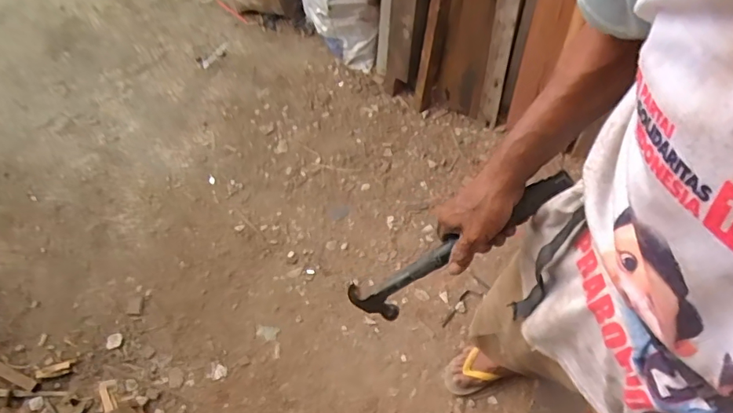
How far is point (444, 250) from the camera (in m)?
0.58
